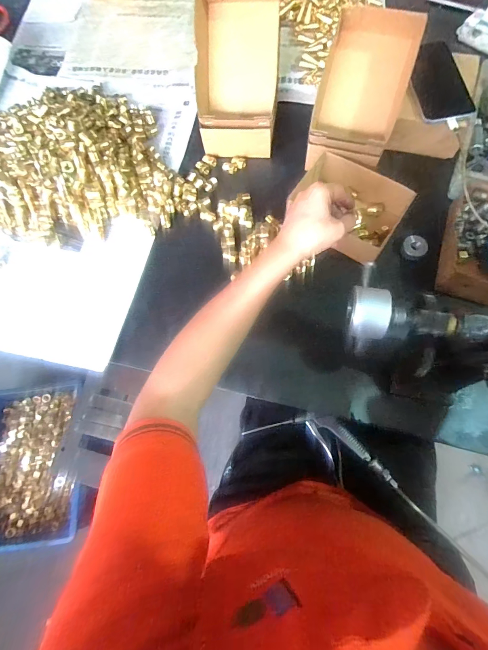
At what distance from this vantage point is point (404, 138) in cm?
55.7

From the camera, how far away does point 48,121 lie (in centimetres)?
52.5

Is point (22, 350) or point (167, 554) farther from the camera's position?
point (22, 350)

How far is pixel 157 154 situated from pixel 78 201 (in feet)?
0.533

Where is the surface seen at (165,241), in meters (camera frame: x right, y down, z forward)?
(-0.128, -0.136, 0.516)

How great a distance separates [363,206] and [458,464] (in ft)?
2.917

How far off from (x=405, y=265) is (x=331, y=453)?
0.331 metres

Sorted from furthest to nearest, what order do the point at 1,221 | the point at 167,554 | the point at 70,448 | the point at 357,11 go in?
the point at 70,448 → the point at 1,221 → the point at 357,11 → the point at 167,554

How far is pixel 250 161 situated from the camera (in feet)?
1.851

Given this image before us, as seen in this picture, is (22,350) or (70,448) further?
(70,448)

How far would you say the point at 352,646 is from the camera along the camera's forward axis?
13.0 centimetres

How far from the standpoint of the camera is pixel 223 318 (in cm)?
32.1

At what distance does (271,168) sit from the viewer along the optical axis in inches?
22.05

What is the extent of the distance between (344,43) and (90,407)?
0.788m

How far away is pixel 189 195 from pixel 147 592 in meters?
0.520

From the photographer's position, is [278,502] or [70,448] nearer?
[278,502]

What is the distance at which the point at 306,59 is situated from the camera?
61.7cm

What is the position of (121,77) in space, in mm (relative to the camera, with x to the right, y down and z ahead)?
(-252, -510, 655)

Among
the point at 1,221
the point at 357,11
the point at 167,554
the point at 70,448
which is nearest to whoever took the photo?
the point at 167,554

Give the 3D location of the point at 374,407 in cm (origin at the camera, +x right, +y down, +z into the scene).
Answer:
(17.5, 11.2, 42.8)

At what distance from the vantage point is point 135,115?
60.2 cm

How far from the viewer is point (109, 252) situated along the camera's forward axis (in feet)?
1.746

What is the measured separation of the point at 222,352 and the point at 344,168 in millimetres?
388
